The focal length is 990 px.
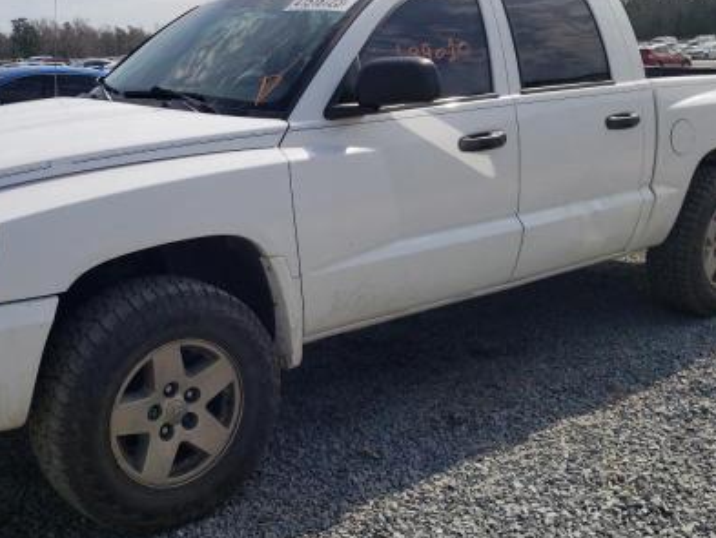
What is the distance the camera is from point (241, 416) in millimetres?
3332

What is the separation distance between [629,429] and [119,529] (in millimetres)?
2058

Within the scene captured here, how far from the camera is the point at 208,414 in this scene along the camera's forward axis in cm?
325

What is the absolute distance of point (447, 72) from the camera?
4.12m

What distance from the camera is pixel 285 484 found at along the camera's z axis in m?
3.59

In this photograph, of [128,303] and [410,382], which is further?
[410,382]

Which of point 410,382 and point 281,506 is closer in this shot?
point 281,506

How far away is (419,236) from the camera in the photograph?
3891 mm

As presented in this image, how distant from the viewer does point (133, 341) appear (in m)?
2.99

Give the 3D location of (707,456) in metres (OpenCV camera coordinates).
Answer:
(1.30, 0.70, 3.78)

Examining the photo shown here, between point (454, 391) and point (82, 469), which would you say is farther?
point (454, 391)

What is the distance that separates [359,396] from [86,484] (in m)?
1.67

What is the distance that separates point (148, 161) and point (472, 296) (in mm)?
1677

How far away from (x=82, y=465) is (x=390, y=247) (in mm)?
1440

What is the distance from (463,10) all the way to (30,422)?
248cm

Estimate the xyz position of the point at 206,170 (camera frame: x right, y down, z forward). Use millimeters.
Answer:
(-498, -324, 3228)

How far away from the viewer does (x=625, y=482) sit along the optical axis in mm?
3567

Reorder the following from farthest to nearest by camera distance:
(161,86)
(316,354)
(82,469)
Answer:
(316,354), (161,86), (82,469)

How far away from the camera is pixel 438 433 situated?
13.1 feet

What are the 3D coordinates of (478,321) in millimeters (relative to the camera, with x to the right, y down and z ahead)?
(657, 289, 5481)

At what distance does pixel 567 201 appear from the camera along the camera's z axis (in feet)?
14.8

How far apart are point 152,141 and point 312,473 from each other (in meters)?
1.36

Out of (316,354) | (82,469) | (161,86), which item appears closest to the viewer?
(82,469)
